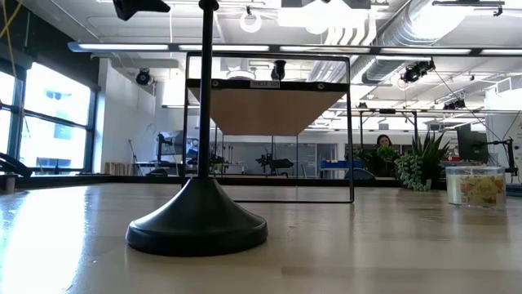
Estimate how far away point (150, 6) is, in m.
0.440
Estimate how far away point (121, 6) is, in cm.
45.2
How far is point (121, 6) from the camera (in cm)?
45.3
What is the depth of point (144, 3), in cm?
43.8
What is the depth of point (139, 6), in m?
0.443
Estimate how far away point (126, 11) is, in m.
0.456
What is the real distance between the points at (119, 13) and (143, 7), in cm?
5.5
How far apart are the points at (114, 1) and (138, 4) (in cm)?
4.5
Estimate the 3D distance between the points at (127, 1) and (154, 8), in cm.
4.3
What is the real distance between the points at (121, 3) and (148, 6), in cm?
5.2
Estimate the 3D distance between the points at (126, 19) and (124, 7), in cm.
2.8
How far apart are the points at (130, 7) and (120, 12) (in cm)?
3.0
